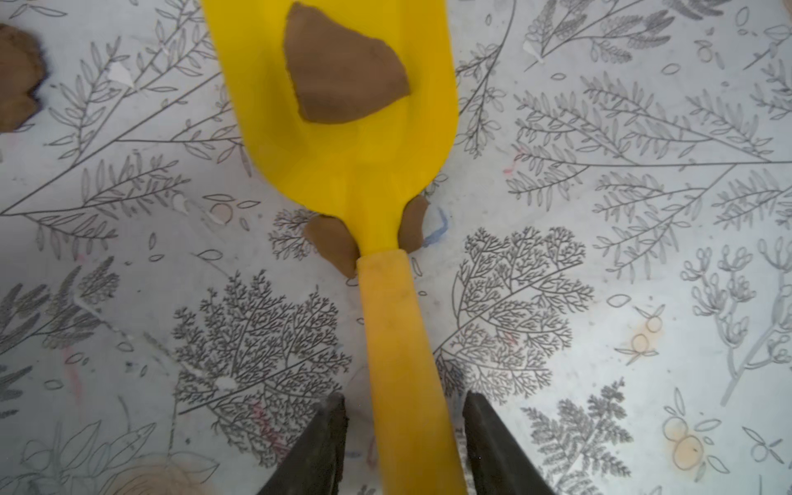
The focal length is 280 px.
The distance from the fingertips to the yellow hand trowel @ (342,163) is 8 cm.
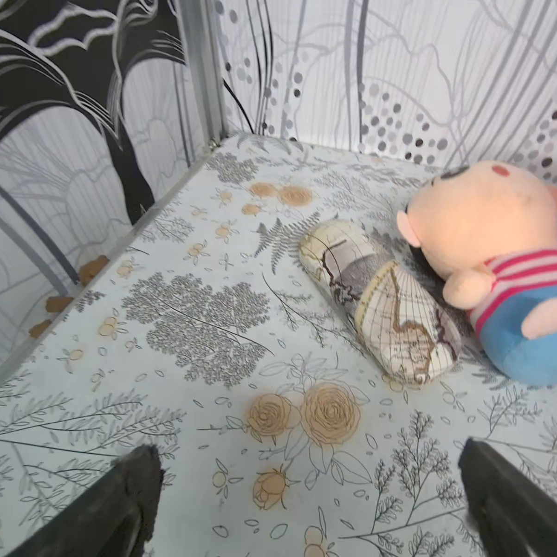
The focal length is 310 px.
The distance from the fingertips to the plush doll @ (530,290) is 18 cm.
